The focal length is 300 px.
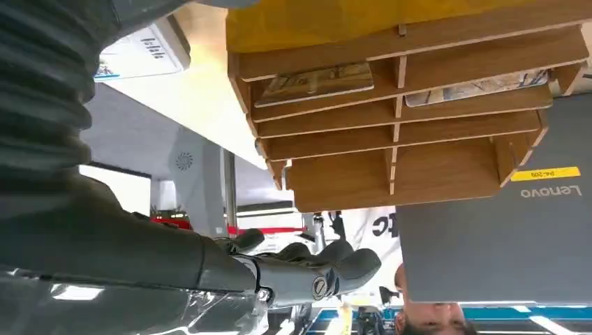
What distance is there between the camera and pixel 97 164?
2.884 metres

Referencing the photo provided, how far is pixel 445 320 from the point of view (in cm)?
79.5

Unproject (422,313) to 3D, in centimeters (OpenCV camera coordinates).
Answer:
(34.8, 39.5, 82.6)

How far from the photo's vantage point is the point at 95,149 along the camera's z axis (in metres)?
2.558

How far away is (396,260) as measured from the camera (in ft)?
3.233

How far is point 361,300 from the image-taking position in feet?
6.913

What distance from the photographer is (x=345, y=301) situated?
213.2 centimetres

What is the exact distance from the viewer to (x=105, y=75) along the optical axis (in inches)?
9.16

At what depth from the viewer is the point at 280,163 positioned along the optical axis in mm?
281

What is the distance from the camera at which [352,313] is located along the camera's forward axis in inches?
85.46

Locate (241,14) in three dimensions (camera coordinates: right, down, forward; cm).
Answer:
(-3.5, -9.9, 19.1)
